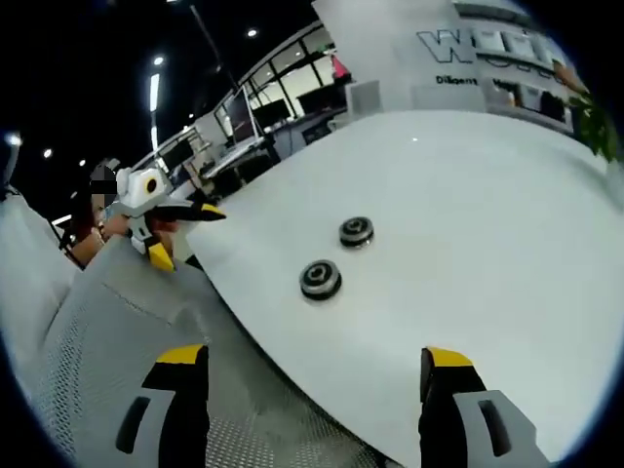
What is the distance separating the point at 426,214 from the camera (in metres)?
0.238

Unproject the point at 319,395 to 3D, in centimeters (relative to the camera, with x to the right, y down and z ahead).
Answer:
(0.4, 11.7, 13.4)

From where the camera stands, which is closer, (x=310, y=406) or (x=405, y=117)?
(x=310, y=406)

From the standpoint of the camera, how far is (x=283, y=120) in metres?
2.474

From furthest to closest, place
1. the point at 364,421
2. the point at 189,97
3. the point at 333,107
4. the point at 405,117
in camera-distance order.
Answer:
the point at 189,97, the point at 333,107, the point at 405,117, the point at 364,421

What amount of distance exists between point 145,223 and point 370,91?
1.862 m

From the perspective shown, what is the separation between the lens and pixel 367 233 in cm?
23.0

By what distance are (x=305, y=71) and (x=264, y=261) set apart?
3.850 metres

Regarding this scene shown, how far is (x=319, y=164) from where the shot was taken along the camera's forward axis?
536mm

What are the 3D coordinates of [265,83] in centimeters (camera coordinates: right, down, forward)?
(-103.4, -347.4, 321.6)

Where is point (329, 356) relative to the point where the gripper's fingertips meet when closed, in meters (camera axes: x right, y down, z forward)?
(0.008, 0.030, 0.032)

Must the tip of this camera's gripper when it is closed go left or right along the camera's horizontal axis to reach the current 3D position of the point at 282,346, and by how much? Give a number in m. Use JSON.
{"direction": "left", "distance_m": 0.035}

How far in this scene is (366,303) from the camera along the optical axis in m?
0.184

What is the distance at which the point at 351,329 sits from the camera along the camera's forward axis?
0.170 meters

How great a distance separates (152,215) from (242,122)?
0.662 meters

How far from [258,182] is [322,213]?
1.266 ft

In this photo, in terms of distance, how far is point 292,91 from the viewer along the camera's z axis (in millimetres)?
3077

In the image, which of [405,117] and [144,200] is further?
[405,117]

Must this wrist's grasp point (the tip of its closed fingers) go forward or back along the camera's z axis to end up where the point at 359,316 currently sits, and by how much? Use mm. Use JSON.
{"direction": "forward", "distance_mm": 51}

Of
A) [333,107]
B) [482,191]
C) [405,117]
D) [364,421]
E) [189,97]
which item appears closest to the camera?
[364,421]

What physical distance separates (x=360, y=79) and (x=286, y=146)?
1.192 meters

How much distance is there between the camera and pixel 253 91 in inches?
137.39

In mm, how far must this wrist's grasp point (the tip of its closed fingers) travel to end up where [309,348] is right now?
53

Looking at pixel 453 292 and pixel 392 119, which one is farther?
pixel 392 119

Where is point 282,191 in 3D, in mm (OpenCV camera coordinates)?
(-78, -135, 475)

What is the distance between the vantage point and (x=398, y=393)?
0.373 feet

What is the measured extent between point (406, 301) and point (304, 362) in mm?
105
